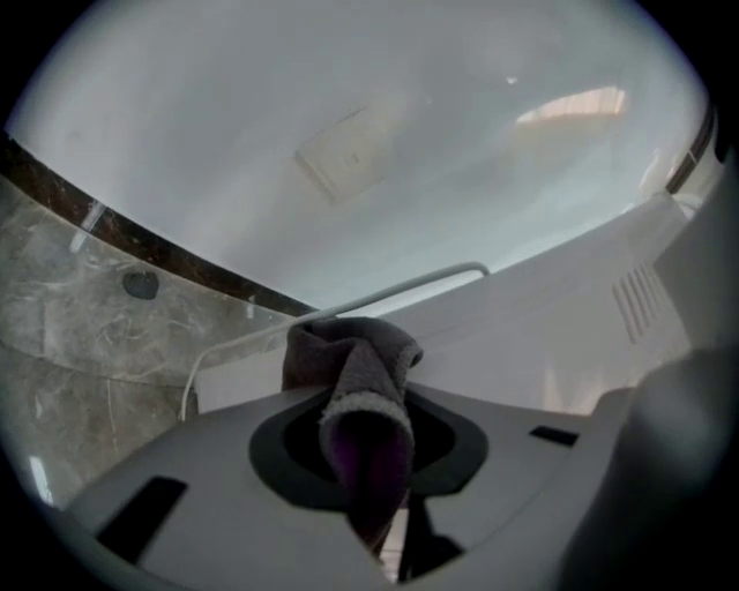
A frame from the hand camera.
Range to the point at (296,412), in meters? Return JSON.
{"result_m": 0.061}
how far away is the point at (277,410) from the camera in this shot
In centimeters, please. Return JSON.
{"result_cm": 6.1}
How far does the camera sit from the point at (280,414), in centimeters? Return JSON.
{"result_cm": 5.8}
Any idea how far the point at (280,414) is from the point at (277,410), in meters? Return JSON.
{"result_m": 0.003}
